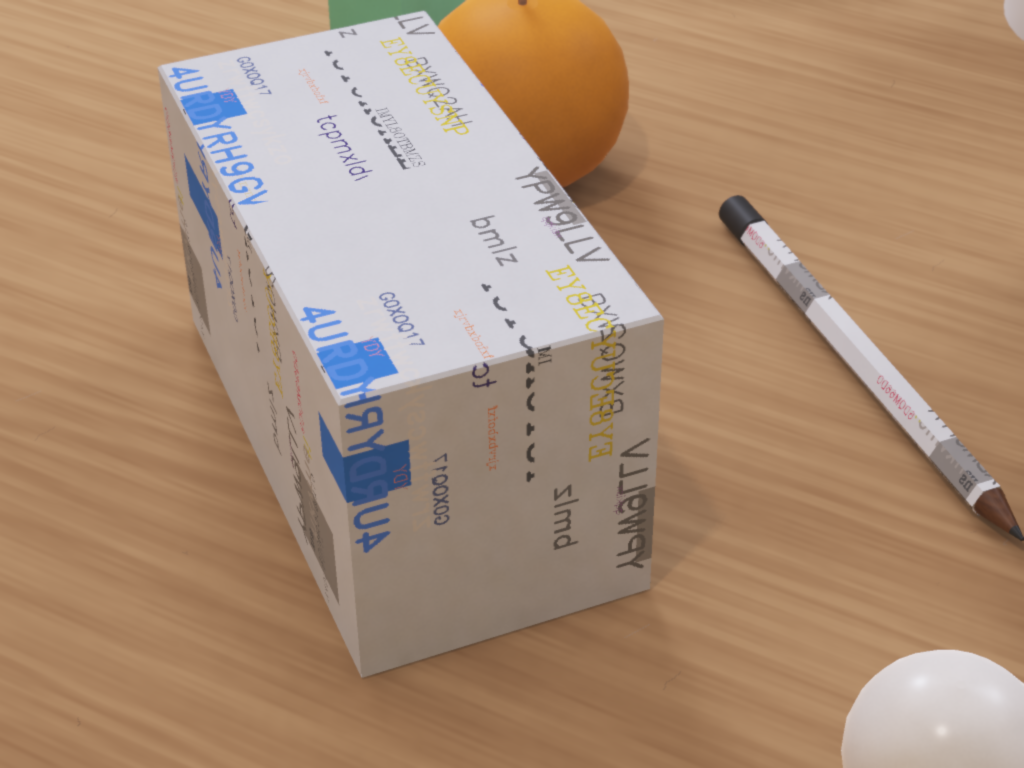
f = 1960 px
Does the camera see the pencil near column 871, row 366 from a shorter distance than the spot at pixel column 144, row 707?
[A] No
[B] Yes
Answer:
[A] No
Please estimate how far the box near column 415, row 337 lies from the spot at pixel column 633, row 392.
[A] 5 cm
[B] 2 cm
[C] 3 cm
Answer:
[A] 5 cm
closest to cam between the spot at pixel column 807, row 574 and the box near column 415, row 337?
[A] the spot at pixel column 807, row 574
[B] the box near column 415, row 337
Answer:
[B] the box near column 415, row 337
Work out which of the spot at pixel column 665, row 272 and the spot at pixel column 347, row 669 is closer to the camera.
[A] the spot at pixel column 665, row 272
[B] the spot at pixel column 347, row 669
Answer:
[B] the spot at pixel column 347, row 669
